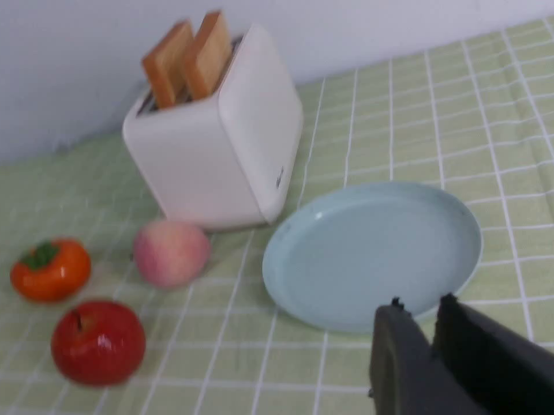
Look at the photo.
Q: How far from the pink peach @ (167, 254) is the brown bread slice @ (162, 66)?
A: 177 mm
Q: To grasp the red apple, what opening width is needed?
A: 80 mm
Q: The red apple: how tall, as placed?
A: 73 mm
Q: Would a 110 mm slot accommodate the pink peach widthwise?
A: yep
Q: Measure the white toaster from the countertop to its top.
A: 161 mm
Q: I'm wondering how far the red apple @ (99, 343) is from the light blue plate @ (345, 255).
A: 233 mm
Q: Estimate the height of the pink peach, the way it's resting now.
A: 73 mm
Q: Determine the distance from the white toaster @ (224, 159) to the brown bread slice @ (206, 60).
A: 94 mm
